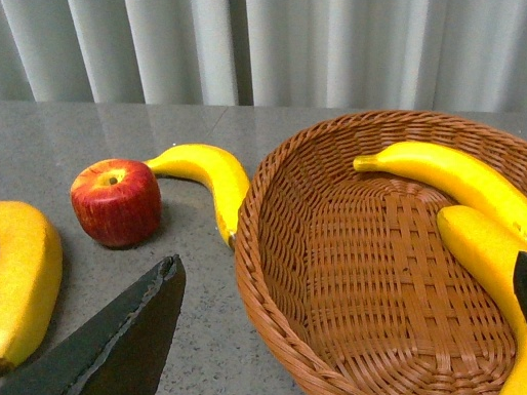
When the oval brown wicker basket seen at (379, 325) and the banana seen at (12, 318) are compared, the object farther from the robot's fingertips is the banana.
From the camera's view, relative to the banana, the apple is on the right.
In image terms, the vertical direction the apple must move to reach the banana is down.
